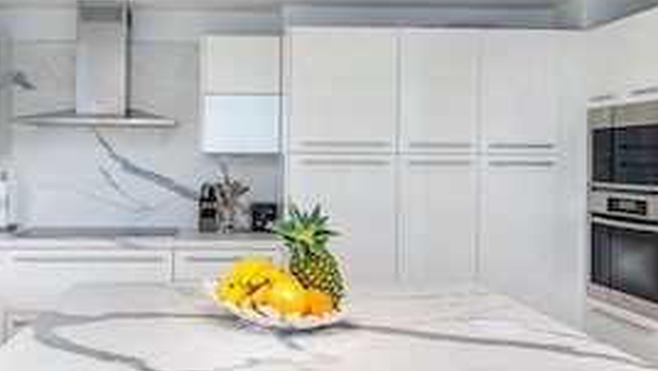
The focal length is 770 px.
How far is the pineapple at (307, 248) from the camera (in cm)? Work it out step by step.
Edges: (292, 202), (335, 306)
True size ~ 31.1 cm
Size in pixels = sqrt((335 - 292)**2 + (306 - 202)**2) = 113 px
Distance from the camera = focal length * true size / size in pixels = 770 * 31.1 / 113 = 211.9 cm
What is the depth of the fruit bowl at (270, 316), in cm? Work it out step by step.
Edges: (200, 286), (342, 320)
True size ~ 37.9 cm
Size in pixels = sqrt((342 - 200)**2 + (320 - 286)**2) = 146 px
Distance from the camera = focal length * true size / size in pixels = 770 * 37.9 / 146 = 199.9 cm
